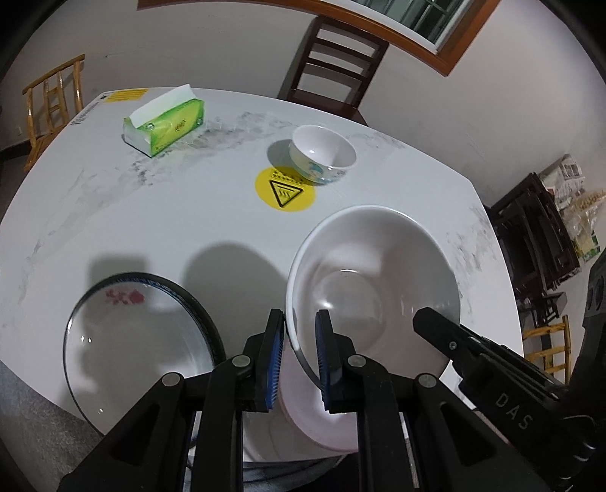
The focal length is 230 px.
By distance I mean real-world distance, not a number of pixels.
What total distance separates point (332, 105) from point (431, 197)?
709 millimetres

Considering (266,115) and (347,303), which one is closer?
(347,303)

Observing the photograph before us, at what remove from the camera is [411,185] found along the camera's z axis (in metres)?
0.489

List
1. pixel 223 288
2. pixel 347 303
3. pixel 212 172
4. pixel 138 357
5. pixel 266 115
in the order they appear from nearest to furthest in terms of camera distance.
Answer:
pixel 347 303, pixel 138 357, pixel 223 288, pixel 212 172, pixel 266 115

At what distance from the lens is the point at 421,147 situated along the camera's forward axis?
120.8 centimetres

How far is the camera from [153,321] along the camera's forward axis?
0.674 ft

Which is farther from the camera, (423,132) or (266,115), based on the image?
(423,132)

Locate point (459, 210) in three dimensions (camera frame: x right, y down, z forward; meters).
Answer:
(0.437, -0.128, 0.528)

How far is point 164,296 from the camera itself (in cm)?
19.6

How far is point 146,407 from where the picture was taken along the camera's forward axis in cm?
4.8

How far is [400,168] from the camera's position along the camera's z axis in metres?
0.509

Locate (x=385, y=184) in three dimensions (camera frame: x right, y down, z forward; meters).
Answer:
(0.176, -0.153, 0.451)

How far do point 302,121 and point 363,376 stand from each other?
53.7 centimetres

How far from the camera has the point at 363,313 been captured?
166 millimetres

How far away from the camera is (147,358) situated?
0.189 meters

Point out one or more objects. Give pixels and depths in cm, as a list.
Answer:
- yellow hot-surface sticker [290,188]: 36.1 cm
- red motif [136,296]: 19.4 cm
- small patterned bowl [322,155]: 40.6 cm
- green tissue box [165,123]: 28.7 cm

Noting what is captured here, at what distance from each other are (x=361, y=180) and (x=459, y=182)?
47.1cm

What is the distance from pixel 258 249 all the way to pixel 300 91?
0.972 m
